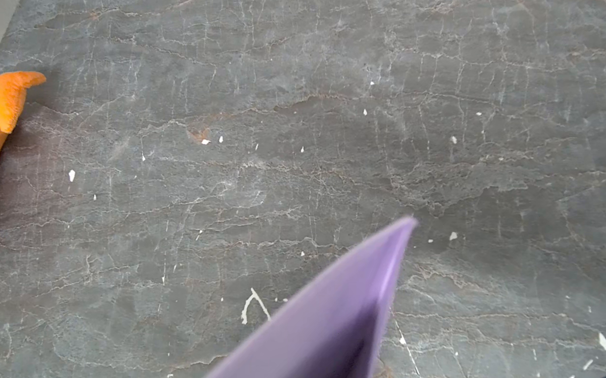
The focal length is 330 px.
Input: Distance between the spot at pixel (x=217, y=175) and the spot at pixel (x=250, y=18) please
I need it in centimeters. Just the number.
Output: 13.8
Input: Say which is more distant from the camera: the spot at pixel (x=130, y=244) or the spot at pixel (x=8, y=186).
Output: spot at pixel (x=8, y=186)
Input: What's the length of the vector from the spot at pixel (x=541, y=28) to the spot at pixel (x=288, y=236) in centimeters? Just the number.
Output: 24.6
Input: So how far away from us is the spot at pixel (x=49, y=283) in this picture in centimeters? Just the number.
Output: 29.5
